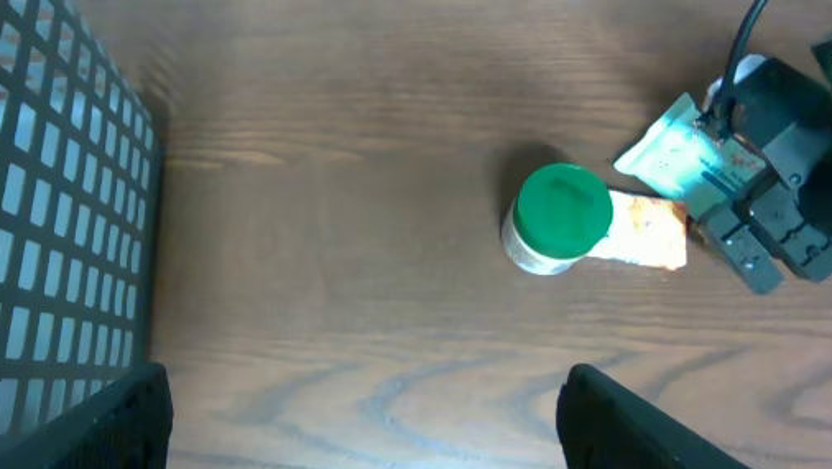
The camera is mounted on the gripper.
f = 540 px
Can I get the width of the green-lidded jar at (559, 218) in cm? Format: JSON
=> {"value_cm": 6.2}
